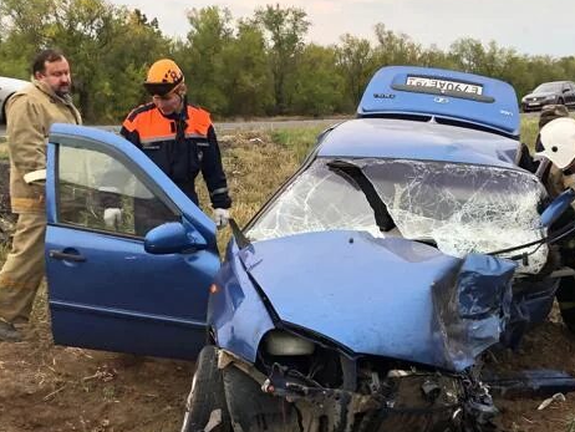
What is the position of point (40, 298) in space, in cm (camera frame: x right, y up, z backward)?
(-190, -64, -619)

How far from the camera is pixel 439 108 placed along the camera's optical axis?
6.10 m

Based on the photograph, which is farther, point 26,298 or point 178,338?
point 26,298

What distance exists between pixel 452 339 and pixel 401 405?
1.22 ft

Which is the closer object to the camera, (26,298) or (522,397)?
(522,397)

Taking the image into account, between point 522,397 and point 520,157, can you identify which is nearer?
point 522,397

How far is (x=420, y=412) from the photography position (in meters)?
2.96

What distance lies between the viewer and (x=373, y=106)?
626 cm

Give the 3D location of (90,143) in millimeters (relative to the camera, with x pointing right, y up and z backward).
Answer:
(-1064, 383, -4396)

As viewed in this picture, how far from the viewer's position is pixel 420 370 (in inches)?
118

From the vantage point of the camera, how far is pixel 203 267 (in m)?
4.10

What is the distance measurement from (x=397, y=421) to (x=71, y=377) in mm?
2558

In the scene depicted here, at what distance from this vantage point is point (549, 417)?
3.92 m

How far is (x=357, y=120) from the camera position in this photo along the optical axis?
19.2 feet

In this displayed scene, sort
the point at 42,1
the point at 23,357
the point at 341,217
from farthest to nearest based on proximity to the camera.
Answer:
the point at 42,1, the point at 23,357, the point at 341,217

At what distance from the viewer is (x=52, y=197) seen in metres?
4.40

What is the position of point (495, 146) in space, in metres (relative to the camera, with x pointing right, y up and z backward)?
(1.34, 0.44, -5.05)

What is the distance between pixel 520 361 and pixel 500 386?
84 centimetres

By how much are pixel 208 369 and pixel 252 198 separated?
24.2ft

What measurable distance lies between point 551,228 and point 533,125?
619 inches

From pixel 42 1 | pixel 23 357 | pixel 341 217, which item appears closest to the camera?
pixel 341 217

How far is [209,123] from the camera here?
18.1ft

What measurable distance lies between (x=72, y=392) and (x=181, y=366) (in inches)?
26.1
